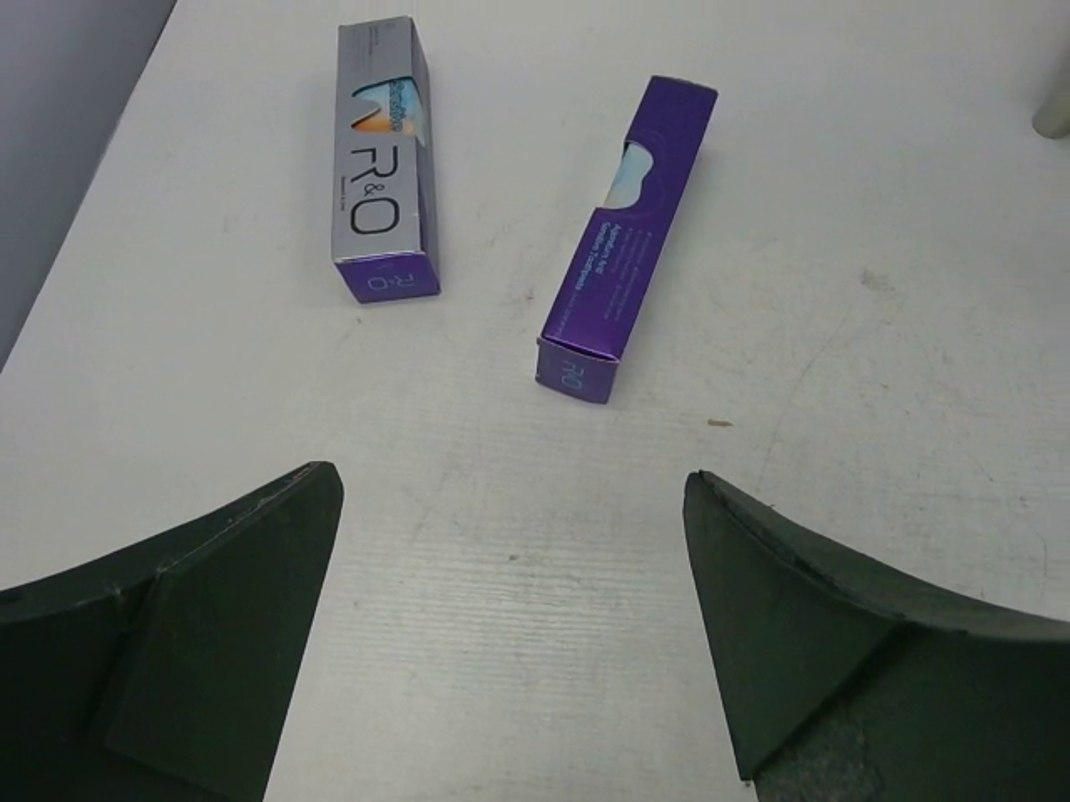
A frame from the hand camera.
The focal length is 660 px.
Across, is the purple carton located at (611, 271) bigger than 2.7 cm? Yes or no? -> Yes.
